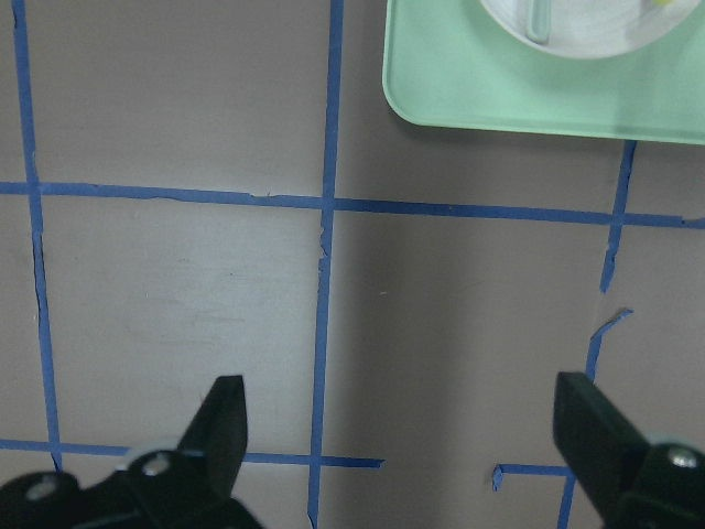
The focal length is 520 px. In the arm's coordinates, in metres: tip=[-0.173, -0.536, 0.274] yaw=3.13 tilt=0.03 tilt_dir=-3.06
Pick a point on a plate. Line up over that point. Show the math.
Plate: at (588, 28)
Spot straight below the gripper: (374, 242)
Error right in the image ≈ 0.164 m
Error up in the image ≈ 0.162 m
Image right, in the arm's axes = (cos(yaw), sin(yaw)) = (cos(3.13), sin(3.13)) = (-1.000, 0.012)
Image up, in the arm's axes = (-sin(yaw), cos(yaw)) = (-0.012, -1.000)
Move = error right × image right + error up × image up = 0.164 × (-1.000, 0.012) + 0.162 × (-0.012, -1.000) = (-0.166, -0.160) m
Goal = tip + move = (-0.173, -0.536) + (-0.166, -0.160) = (-0.339, -0.696) m
Length of the move = √((-0.166)² + (-0.160)²) = 0.231 m
Lined up to begin with (within 0.02 m)? 0.231 ≥ 0.02, so no
